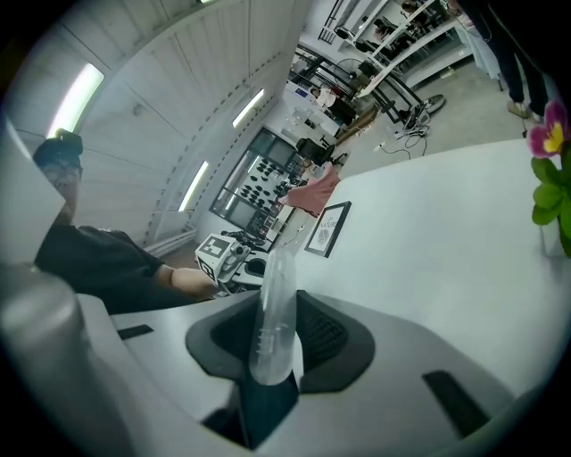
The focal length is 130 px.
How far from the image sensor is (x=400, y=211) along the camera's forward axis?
0.257m

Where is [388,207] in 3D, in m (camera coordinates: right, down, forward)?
(0.254, -0.047, 0.294)

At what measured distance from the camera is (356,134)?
2.985 metres

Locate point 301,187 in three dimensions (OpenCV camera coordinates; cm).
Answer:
(14.8, -42.8, 147.9)

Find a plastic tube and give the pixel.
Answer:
(271, 307)

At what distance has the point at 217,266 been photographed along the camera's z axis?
234mm

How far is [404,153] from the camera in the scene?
1.219 metres

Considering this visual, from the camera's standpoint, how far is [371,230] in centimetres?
31.3

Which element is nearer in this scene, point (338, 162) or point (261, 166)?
point (338, 162)

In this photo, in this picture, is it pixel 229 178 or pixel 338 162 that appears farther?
pixel 229 178

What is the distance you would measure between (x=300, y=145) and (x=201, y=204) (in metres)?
3.452

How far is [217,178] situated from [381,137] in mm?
4401

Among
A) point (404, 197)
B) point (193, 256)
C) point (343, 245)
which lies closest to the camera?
point (404, 197)

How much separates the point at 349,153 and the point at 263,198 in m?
2.949

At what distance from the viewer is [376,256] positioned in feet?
0.863

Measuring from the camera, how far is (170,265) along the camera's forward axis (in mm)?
2597

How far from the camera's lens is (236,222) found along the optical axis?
4.369 metres

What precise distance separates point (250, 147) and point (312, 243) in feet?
15.695
